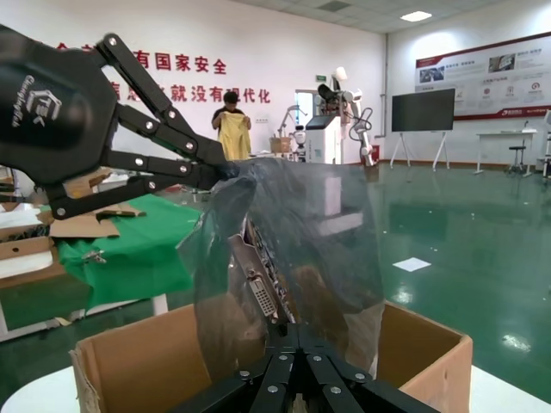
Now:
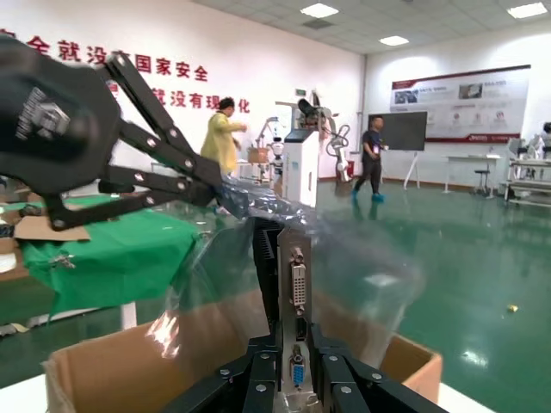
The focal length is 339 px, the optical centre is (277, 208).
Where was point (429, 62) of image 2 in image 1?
[455, 35]
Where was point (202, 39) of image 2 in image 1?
[219, 31]
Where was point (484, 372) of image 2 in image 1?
[525, 357]
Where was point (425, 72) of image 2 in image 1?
[451, 47]
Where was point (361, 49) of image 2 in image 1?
[381, 28]
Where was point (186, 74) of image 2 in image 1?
[205, 68]
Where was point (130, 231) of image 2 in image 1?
[156, 225]
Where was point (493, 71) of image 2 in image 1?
[526, 40]
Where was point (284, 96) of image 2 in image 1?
[304, 83]
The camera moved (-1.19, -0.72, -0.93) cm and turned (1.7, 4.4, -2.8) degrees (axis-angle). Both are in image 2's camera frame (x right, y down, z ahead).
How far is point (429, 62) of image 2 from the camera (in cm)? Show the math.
In image 1: (455, 35)
Lens distortion: small
With the camera's turn undone = (455, 35) rotated by (-1.7, -4.4, 2.8) degrees = (428, 61)
Parallax in x = 428 - 429 = -1 px, too small to triangulate
Depth ~ 641.5 cm
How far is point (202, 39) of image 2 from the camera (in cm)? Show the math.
In image 1: (219, 31)
Lens distortion: small
With the camera's turn undone = (219, 31) rotated by (-1.7, -4.4, 2.8) degrees = (201, 38)
Parallax in x = 201 - 202 = -1 px, too small to triangulate
Depth ~ 568.3 cm
